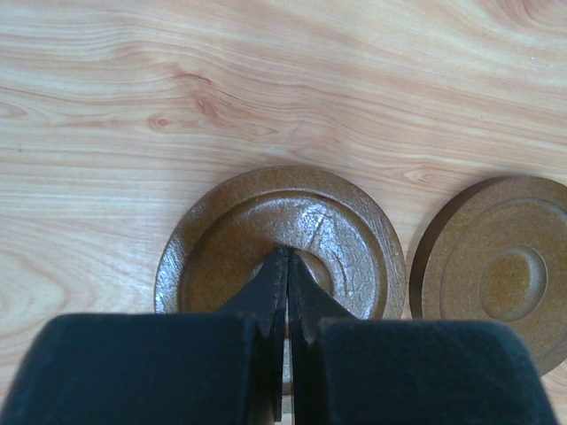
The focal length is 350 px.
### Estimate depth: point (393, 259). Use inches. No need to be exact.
about 6 in

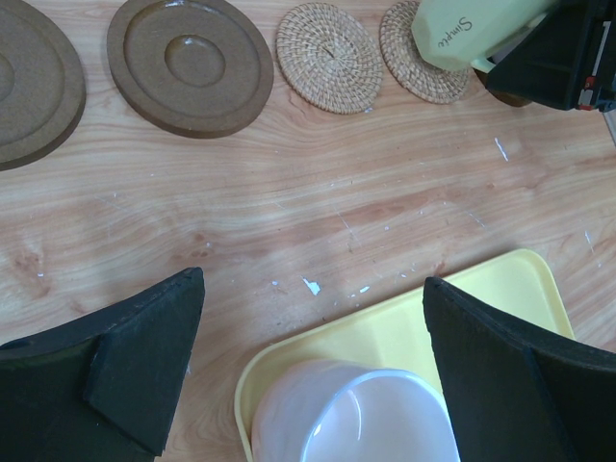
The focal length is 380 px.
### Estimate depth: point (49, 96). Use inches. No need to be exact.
about 8 in

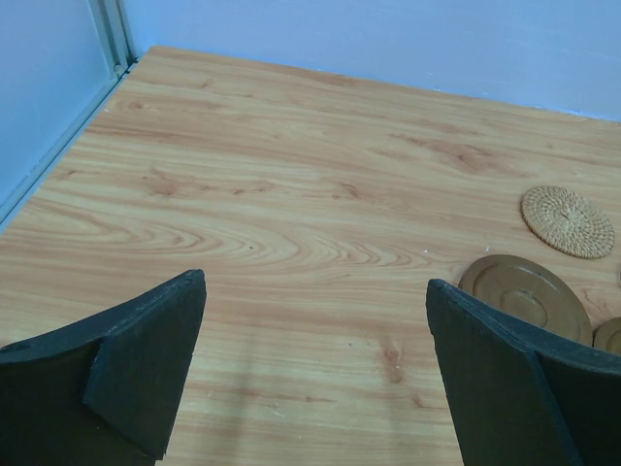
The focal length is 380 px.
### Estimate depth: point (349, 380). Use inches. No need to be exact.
about 11 in

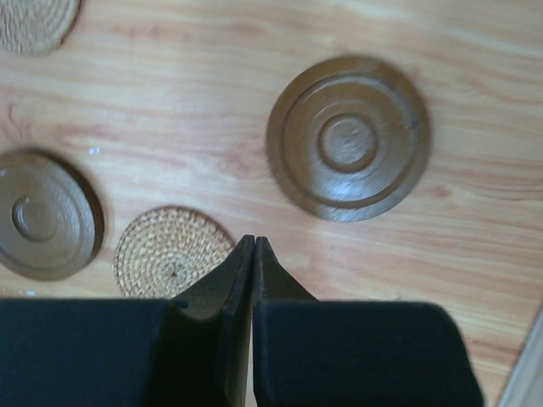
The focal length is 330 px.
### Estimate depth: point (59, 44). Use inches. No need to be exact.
about 9 in

